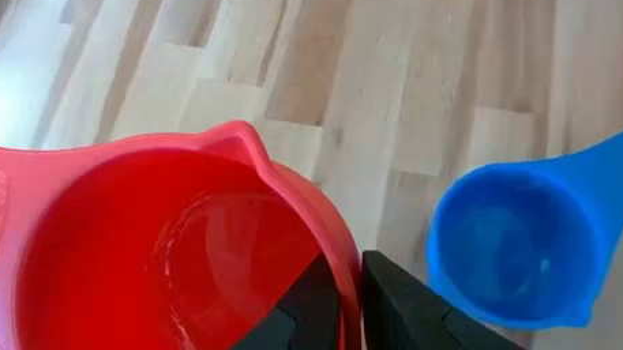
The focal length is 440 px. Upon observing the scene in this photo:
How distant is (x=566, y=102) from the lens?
267 mm

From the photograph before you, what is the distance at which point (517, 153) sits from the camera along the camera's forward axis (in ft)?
0.850

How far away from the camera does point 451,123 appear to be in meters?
0.269

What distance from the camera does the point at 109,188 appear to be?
108 millimetres

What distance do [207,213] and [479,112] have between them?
7.90 inches

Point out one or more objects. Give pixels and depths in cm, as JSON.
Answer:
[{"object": "red cup", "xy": [147, 267], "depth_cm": 12.5}]

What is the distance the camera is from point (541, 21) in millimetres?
288

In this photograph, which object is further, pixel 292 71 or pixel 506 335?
pixel 292 71

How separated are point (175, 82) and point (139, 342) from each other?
21.2 centimetres

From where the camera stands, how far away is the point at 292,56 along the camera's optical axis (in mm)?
295

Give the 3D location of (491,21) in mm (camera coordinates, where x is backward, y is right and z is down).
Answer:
(-292, 118, -101)

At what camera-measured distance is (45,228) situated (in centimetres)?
10.3

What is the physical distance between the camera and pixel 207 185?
0.398 feet

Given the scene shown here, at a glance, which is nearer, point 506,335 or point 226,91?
point 506,335

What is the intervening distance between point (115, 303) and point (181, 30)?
0.779 feet

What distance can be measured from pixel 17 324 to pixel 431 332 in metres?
0.092

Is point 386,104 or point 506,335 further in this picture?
point 386,104

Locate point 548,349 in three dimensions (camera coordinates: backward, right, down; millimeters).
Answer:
(-221, 122, 90)
